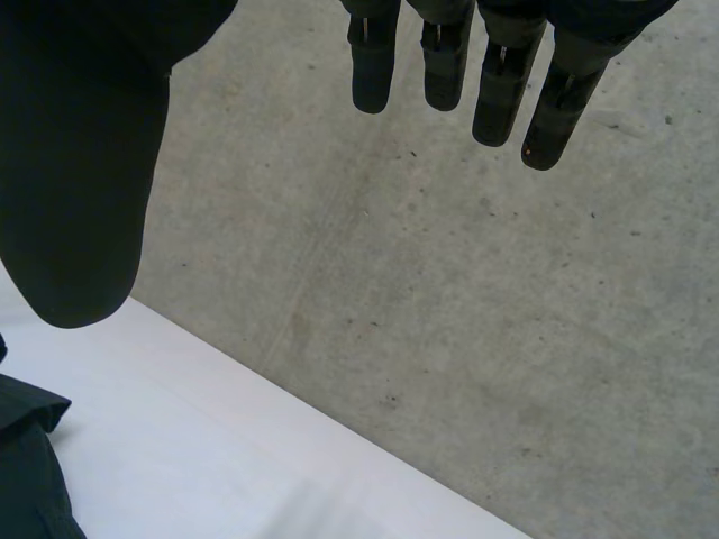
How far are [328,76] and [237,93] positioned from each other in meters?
0.160

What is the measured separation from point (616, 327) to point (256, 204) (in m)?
0.565

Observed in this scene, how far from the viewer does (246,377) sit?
2.308 feet

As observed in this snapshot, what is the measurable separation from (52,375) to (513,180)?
63.5 centimetres

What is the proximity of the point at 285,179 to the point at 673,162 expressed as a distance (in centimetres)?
54.8

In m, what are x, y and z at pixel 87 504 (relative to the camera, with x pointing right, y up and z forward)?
(-0.226, -0.201, 0.369)

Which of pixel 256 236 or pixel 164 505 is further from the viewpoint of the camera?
pixel 256 236

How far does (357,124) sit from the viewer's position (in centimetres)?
68.4

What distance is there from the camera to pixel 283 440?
58.1cm

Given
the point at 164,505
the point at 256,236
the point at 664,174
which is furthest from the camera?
the point at 256,236

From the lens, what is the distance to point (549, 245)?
2.023 ft

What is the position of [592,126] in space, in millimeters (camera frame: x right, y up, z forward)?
(323, 190, 599)

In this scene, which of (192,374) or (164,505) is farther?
(192,374)

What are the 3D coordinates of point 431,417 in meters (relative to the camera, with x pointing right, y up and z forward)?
(0.115, -0.228, 0.664)

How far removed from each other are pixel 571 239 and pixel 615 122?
0.166 metres

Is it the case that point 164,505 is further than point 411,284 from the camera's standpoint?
No

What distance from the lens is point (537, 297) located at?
0.622 m

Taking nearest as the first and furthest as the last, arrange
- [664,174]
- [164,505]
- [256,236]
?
[164,505], [664,174], [256,236]

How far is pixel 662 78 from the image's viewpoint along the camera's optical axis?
0.576m

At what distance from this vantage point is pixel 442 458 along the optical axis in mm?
662

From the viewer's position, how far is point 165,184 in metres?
0.776

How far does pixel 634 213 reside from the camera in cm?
58.8

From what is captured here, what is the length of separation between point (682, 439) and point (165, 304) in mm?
810
